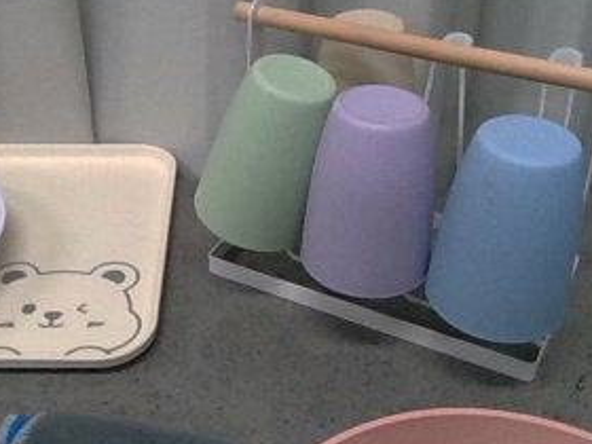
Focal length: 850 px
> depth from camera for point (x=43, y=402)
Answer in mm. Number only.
477
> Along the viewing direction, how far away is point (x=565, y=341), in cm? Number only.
54.6
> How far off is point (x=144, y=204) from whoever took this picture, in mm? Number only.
656
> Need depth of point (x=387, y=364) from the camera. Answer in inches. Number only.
20.5
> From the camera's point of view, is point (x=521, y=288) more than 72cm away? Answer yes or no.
No
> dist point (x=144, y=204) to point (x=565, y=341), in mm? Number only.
320
